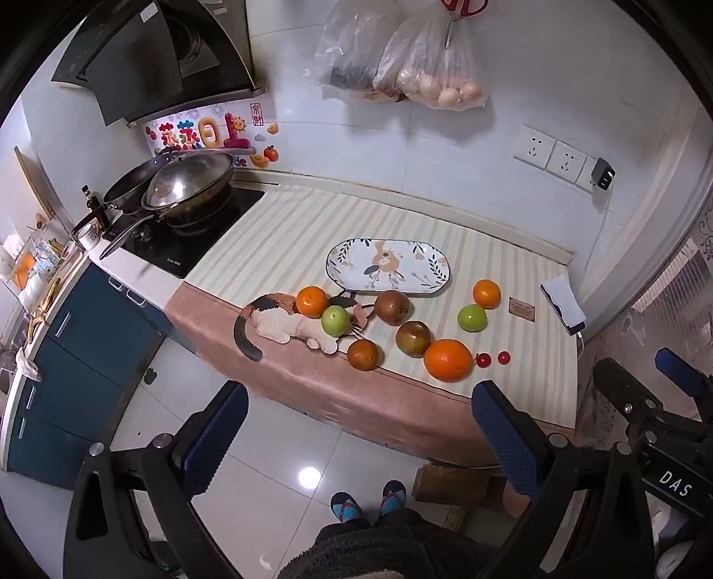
Say which is nearer to the lens: the phone at <574, 328> or the point at <221, 188>. the phone at <574, 328>
how far away is the empty oval floral plate at <388, 266> from the camera in this shot ~62.8 cm
What's the depth to the point at <551, 404>? ~43.3 cm
Report the depth value at the point at <427, 235>. ~70.4 cm
Answer this for the image: the point at <331, 316> closer to the camera than the point at <309, 468>? yep
Which is nearer in depth, the point at <149, 171> or the point at <323, 280>? the point at <323, 280>
Distance, the empty oval floral plate at <388, 266> to the phone at <574, 328>? ~50.3 cm
